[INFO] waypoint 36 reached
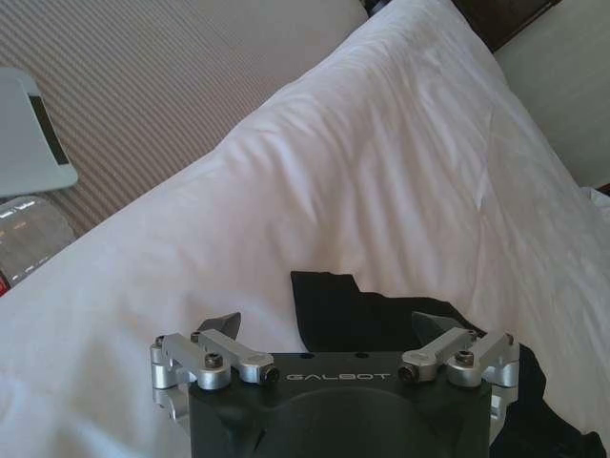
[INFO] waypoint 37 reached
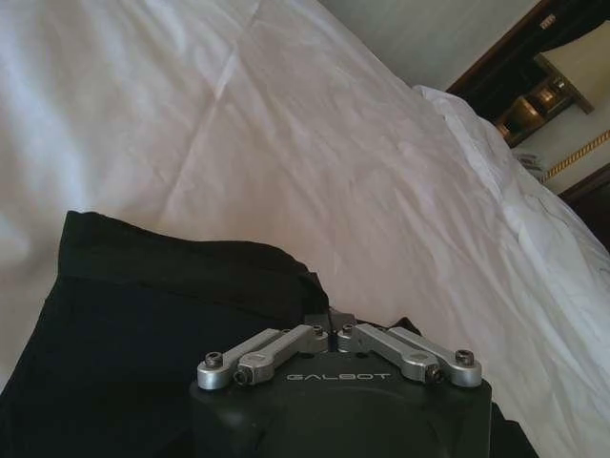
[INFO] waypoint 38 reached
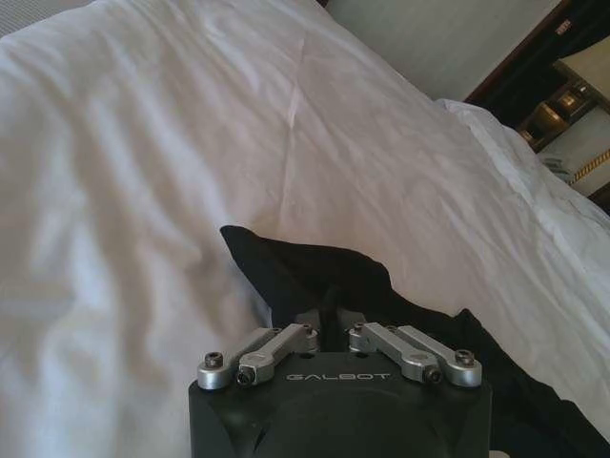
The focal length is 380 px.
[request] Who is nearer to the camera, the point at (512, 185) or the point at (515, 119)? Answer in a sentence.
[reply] Out of the point at (512, 185) and the point at (515, 119), closest to the camera is the point at (512, 185).
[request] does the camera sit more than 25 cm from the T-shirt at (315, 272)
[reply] yes
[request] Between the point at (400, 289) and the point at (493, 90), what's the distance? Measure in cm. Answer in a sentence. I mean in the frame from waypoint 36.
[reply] The direct distance between the point at (400, 289) and the point at (493, 90) works out to 90.5 cm.
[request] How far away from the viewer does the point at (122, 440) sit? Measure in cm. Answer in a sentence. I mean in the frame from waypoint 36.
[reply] Seen from the camera, the point at (122, 440) lies at a depth of 17.9 cm.
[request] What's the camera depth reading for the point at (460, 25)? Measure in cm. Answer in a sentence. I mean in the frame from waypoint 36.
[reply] The point at (460, 25) lies at roughly 112.2 cm from the camera.
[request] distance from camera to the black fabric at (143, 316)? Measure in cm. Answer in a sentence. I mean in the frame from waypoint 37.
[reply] The black fabric at (143, 316) lies at roughly 21.3 cm from the camera.
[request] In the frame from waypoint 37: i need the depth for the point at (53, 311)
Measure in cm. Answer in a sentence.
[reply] The point at (53, 311) is at a depth of 19.5 cm.
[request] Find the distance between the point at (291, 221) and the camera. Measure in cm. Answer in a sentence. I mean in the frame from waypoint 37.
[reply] Along the camera's viewing axis, the point at (291, 221) is 39.1 cm out.
